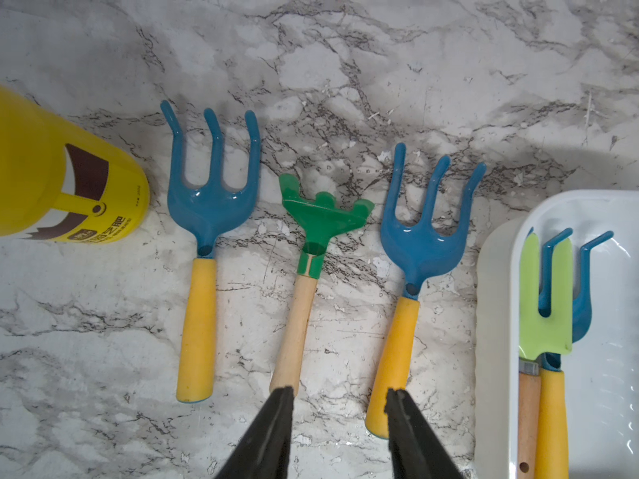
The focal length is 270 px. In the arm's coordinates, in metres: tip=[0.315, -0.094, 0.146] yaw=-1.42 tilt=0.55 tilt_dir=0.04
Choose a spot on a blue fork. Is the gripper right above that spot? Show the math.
Blue fork: pixel (425, 252)
Spot straight below the gripper: (327, 323)
Offset right in the image ≈ 0.080 m
Offset up in the image ≈ 0.056 m
Image right, in the arm's axes = (cos(yaw), sin(yaw)) = (cos(-1.42), sin(-1.42)) = (0.150, -0.989)
Image up, in the arm's axes = (-sin(yaw), cos(yaw)) = (0.989, 0.150)
Move = offset right × image right + offset up × image up = 0.080 × (0.150, -0.989) + 0.056 × (0.989, 0.150) = (0.067, -0.071) m
Target = tip + move = (0.315, -0.094) + (0.067, -0.071) = (0.382, -0.165) m
Distance to move = √(0.067² + (-0.071)²) = 0.098 m
Lined up (within 0.02 m)? 0.098 ≥ 0.02, so no
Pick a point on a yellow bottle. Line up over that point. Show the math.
Yellow bottle: pixel (39, 181)
Spot straight below the gripper: (327, 323)
Offset right in the image ≈ -0.148 m
Offset up in the image ≈ 0.086 m
Image right, in the arm's axes = (cos(yaw), sin(yaw)) = (cos(-1.42), sin(-1.42)) = (0.150, -0.989)
Image up, in the arm's axes = (-sin(yaw), cos(yaw)) = (0.989, 0.150)
Move = offset right × image right + offset up × image up = -0.148 × (0.150, -0.989) + 0.086 × (0.989, 0.150) = (0.063, 0.159) m
Target = tip + move = (0.315, -0.094) + (0.063, 0.159) = (0.378, 0.065) m
Distance to move = √(0.063² + 0.159²) = 0.171 m
Lined up already (within 0.02 m)? 0.171 ≥ 0.02, so no
